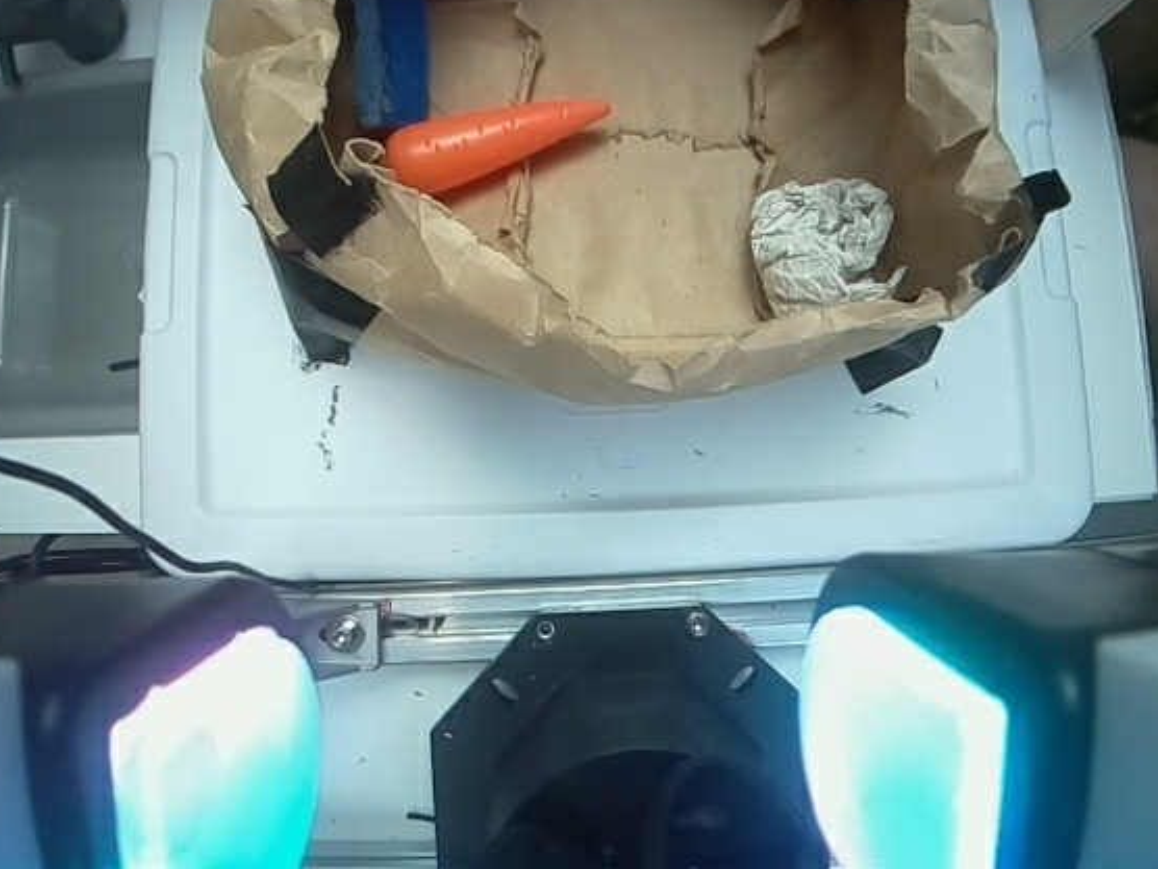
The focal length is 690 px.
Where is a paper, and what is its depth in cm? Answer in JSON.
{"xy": [819, 244], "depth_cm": 25.2}
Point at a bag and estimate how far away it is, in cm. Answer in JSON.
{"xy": [530, 315], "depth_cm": 16.9}
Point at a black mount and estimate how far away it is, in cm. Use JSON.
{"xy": [630, 745], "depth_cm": 20.5}
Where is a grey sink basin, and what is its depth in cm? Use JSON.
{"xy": [17, 265], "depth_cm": 38.5}
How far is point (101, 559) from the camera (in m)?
0.307
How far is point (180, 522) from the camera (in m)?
0.294
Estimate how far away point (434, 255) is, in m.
0.174
